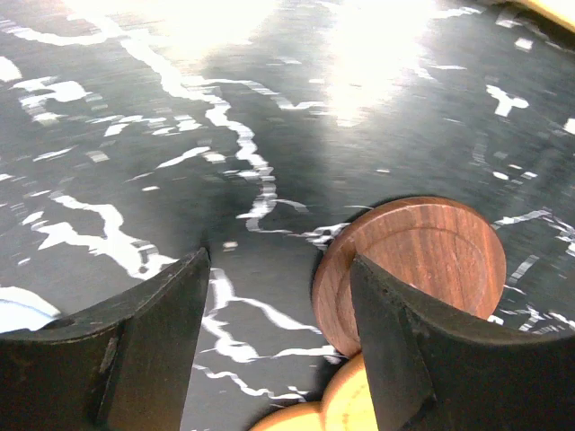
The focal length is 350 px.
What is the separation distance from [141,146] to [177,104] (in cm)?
2.1

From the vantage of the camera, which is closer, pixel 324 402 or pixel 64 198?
pixel 64 198

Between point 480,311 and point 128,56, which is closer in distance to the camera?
point 128,56

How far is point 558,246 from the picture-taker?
6.49 inches

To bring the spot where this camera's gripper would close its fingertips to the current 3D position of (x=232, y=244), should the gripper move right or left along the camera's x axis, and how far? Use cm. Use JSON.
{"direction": "left", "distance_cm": 1.9}

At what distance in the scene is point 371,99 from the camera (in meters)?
0.132

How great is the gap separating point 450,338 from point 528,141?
121mm

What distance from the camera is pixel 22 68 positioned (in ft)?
0.386

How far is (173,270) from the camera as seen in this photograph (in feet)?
0.397

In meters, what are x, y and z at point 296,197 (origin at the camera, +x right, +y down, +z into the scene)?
(0.007, -0.008, 0.144)

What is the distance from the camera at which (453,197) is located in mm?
150

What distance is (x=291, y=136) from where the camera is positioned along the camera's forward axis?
0.134 metres

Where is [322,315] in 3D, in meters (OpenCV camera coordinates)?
(0.019, 0.044, 0.159)

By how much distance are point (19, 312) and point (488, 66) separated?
21.8 cm

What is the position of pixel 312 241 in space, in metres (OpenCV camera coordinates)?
(0.013, 0.010, 0.152)

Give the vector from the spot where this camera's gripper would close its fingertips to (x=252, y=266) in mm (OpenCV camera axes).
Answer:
(-10, 2, 5)

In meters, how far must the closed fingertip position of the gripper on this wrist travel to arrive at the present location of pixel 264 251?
0.007

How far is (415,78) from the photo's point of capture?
130mm

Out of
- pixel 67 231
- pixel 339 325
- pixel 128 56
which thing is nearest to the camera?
pixel 128 56

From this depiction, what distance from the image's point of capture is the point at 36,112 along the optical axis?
0.123 m

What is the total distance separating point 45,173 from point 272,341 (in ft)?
0.398

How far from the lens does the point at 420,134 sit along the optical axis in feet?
0.454

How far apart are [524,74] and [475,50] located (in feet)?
0.075

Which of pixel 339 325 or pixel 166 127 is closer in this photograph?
pixel 166 127

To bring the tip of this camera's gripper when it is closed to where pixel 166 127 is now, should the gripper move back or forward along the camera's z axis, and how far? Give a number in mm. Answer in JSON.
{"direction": "back", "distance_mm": 20}

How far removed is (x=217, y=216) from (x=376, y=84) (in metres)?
0.080

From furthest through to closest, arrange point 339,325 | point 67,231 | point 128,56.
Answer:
point 339,325, point 67,231, point 128,56
